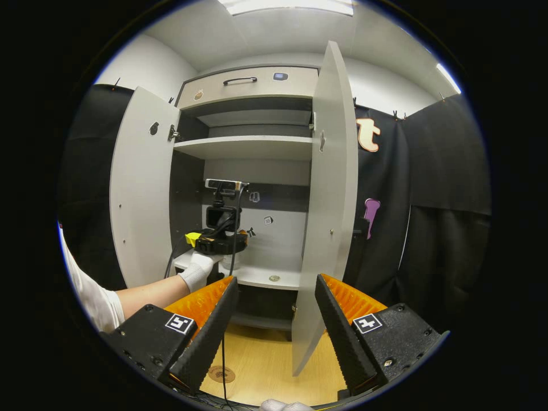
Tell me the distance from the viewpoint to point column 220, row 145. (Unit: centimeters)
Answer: 48.9 cm
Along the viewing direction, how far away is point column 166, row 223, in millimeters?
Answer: 498 mm
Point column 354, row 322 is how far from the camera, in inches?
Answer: 2.4 in
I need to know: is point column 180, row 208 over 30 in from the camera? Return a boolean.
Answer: false
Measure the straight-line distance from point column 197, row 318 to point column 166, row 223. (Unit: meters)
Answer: 0.530 m
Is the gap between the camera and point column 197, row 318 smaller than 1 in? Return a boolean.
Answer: false
